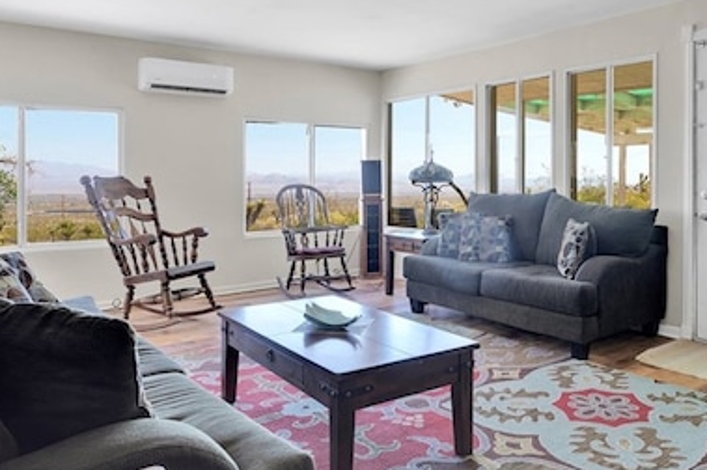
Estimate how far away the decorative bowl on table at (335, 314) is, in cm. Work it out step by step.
Endpoints: (304, 306), (357, 321)
Physical size: about 25.2 cm
Size in pixels = sqrt((357 - 304)^2 + (321 - 306)^2) = 55 px
Focal length: about 640 px
Depth = focal length * physical size / size in pixels = 640 * 25.2 / 55 = 293.2 cm
